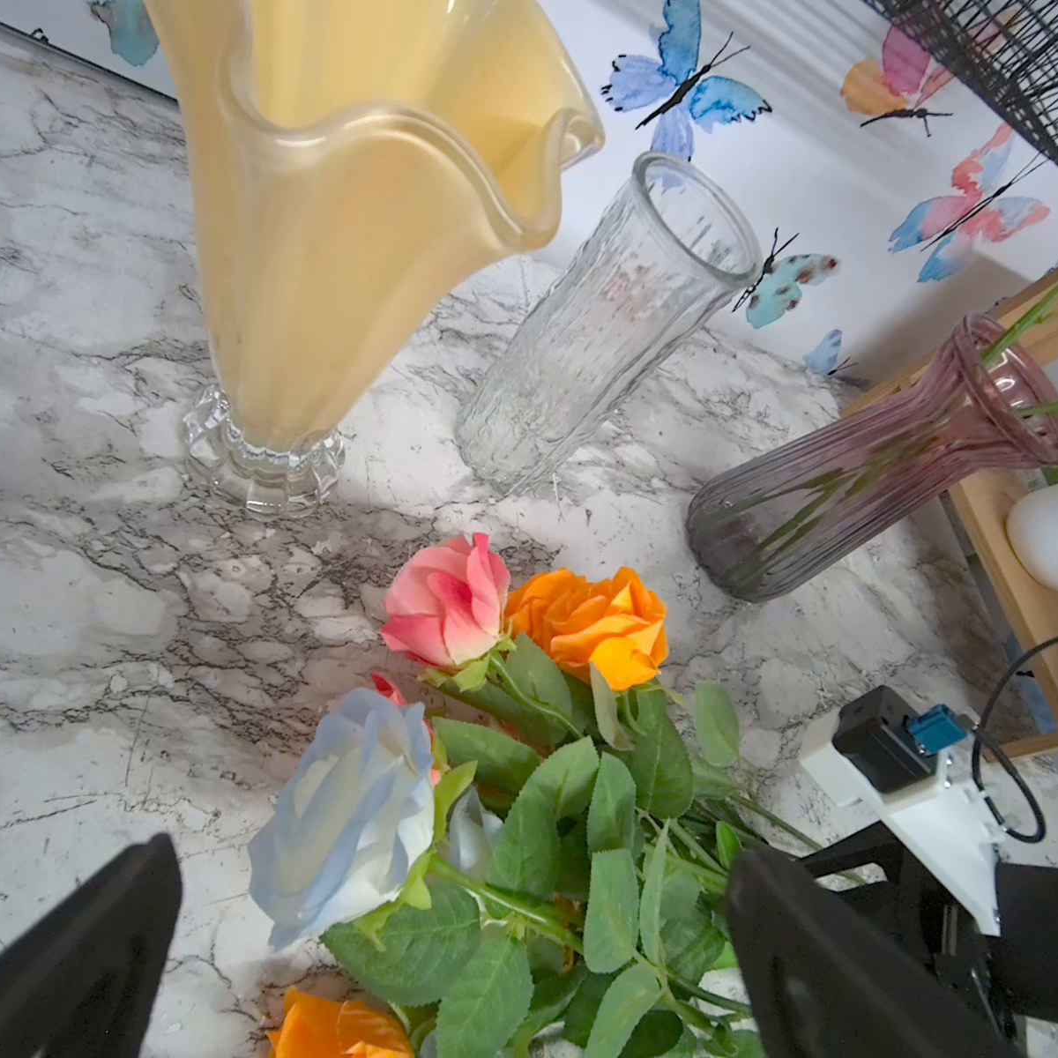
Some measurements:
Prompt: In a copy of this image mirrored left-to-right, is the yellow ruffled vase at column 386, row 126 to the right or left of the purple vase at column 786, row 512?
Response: right

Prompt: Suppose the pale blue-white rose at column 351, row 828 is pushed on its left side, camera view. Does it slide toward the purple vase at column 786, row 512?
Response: yes

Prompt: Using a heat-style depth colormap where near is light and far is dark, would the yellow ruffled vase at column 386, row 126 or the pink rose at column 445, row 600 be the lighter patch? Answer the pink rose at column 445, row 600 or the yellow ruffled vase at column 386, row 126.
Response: the yellow ruffled vase

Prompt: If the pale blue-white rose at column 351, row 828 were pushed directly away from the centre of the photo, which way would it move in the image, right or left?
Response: left

